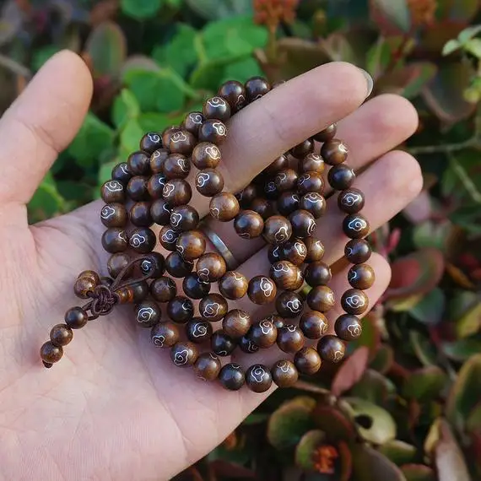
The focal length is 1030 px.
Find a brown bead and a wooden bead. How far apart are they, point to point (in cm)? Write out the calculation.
Brown bead: at (307, 361), depth: about 28.2 cm
Wooden bead: at (286, 275), depth: about 28.2 cm
Difference across the image: about 2.4 cm
Depth difference = 28.2 - 28.2 = 0.0 cm
Straight-line distance = sqrt(difference across the image^2 + depth difference^2) = sqrt(2.4^2 + 0.0^2) = 2.4 cm
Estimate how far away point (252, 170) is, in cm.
29.4
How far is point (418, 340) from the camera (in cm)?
31.5
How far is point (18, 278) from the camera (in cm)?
28.9
